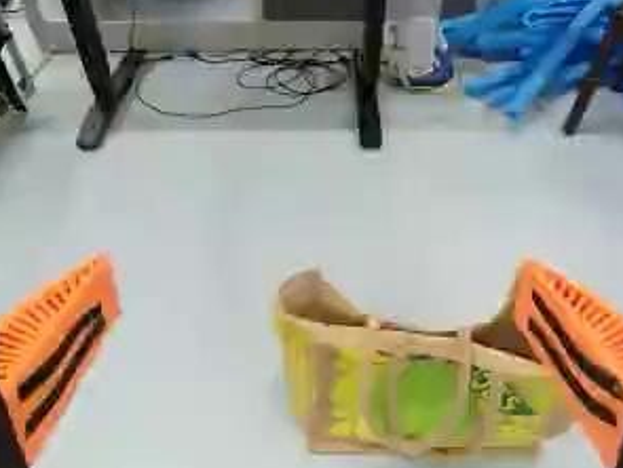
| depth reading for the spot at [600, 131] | 1.6 m |
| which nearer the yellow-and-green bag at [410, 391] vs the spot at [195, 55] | the yellow-and-green bag at [410, 391] |
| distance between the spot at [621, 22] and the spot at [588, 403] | 1.5 m |
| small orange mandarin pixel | not in frame |
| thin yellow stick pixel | not in frame |
